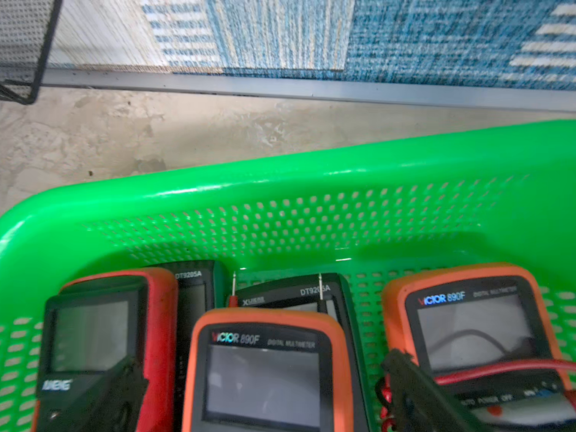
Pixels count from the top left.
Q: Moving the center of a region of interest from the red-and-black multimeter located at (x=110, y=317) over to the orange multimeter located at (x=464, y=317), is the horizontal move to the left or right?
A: right
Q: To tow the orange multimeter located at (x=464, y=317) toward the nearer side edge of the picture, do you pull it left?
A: no
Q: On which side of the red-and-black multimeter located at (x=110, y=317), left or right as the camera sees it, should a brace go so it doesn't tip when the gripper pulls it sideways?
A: right
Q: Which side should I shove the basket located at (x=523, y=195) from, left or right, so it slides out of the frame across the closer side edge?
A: left
